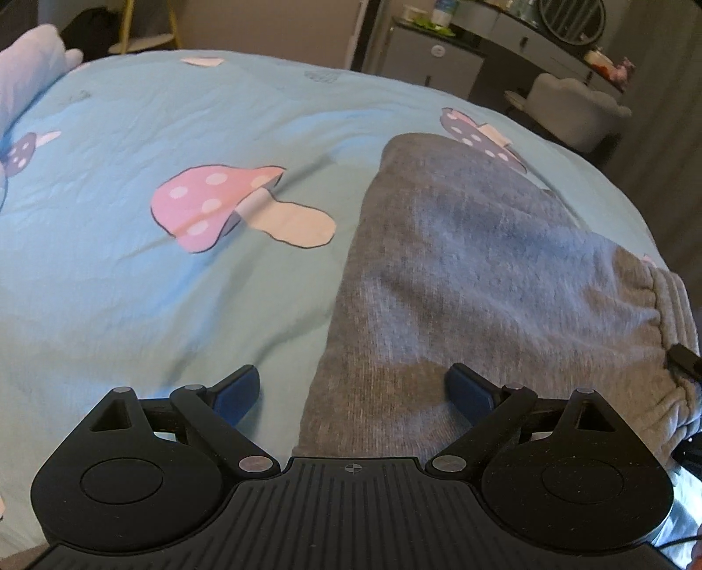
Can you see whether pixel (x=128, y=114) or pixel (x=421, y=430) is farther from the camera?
Pixel (x=128, y=114)
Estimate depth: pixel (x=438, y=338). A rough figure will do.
147 millimetres
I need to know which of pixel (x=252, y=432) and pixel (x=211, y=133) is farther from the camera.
Pixel (x=211, y=133)
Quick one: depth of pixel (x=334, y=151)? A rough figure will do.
280 millimetres
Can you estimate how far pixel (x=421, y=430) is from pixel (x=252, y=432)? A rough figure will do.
75 millimetres
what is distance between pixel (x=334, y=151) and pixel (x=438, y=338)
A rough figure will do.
206 millimetres
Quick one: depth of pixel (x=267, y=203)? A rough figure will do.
224 millimetres
